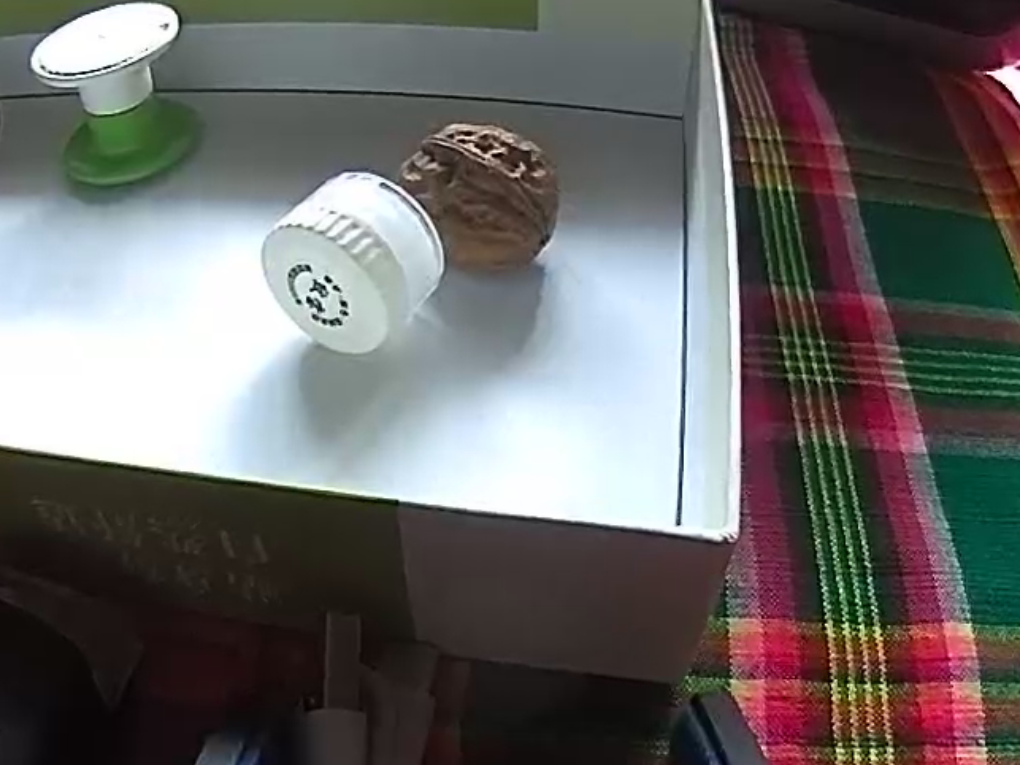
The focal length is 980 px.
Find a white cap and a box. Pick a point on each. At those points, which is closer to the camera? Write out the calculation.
White cap: at (354, 264), depth ≈ 15.2 cm
Box: at (195, 549), depth ≈ 12.1 cm
Compare the depths: 12.1 < 15.2
Answer: box
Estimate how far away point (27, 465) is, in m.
0.11
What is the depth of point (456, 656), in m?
0.13
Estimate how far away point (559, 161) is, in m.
0.21
